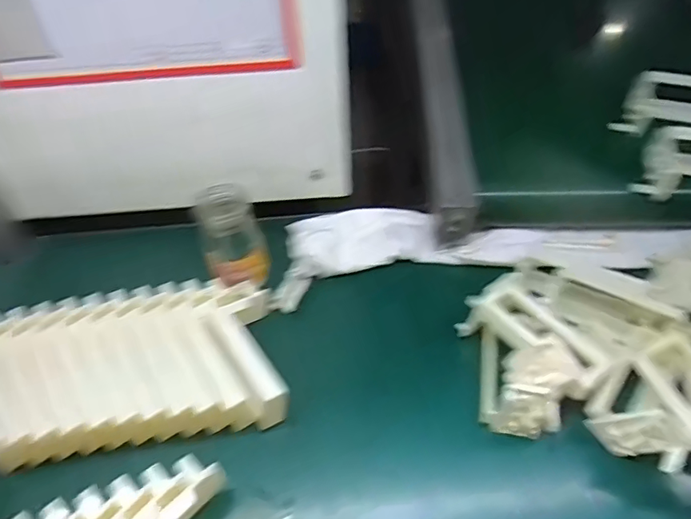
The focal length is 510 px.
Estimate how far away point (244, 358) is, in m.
0.486
